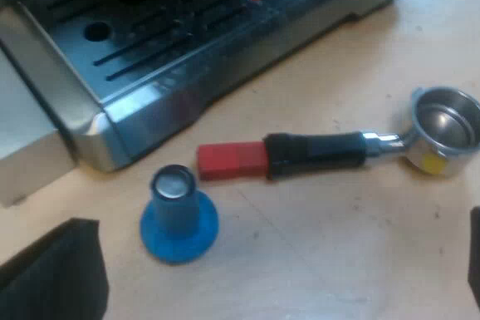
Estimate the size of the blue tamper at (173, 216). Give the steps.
True size ≈ 4.9 cm
Endpoints: (142, 239), (205, 194)
Size in the image = √((205 − 142)² + (239 − 194)²) = 77 px
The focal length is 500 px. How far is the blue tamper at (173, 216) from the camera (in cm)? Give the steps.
Distance = focal length × true size / size in the image = 500 × 4.9 / 77 = 31.8 cm
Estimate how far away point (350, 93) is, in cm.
41.0
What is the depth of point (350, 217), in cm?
35.2
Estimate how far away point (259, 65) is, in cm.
38.8
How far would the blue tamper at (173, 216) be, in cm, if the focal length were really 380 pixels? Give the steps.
Distance = focal length × true size / size in the image = 380 × 4.9 / 77 = 24.2 cm
